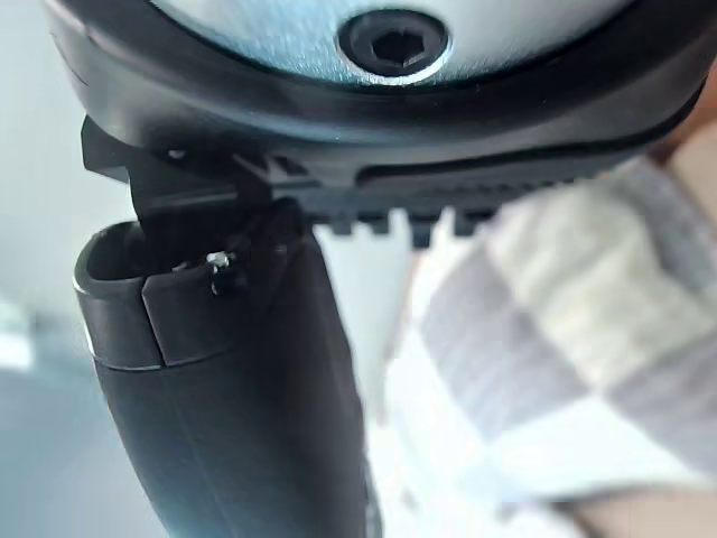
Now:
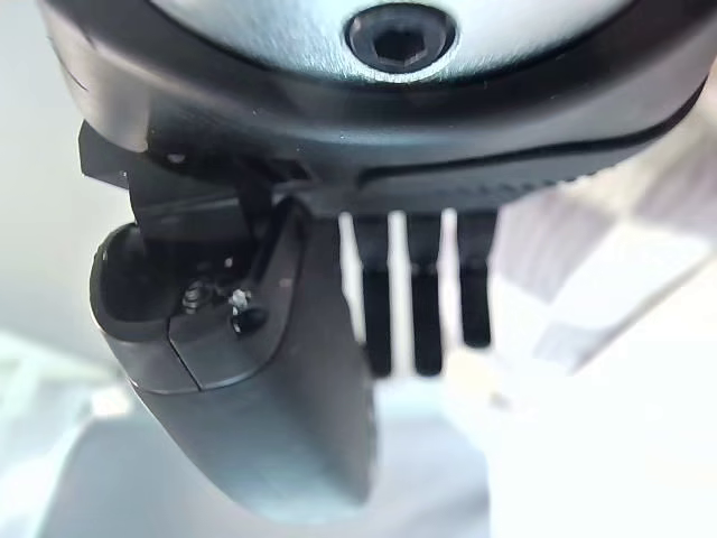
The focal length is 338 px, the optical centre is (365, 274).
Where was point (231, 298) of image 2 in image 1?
moved
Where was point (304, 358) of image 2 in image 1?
moved
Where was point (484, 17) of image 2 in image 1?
moved
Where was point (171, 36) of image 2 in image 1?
on the gripper
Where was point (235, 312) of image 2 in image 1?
moved
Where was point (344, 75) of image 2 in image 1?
moved
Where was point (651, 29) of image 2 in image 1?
on the gripper
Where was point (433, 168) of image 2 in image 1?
on the gripper
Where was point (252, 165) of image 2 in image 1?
on the gripper
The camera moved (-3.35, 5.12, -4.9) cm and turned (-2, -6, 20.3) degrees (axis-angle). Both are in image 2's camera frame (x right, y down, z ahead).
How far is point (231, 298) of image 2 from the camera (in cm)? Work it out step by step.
In image 1: it moved, so can't triangulate
Depth ≈ 5.4 cm
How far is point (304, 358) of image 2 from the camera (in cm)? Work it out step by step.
In image 1: it moved, so can't triangulate
Depth ≈ 6.4 cm
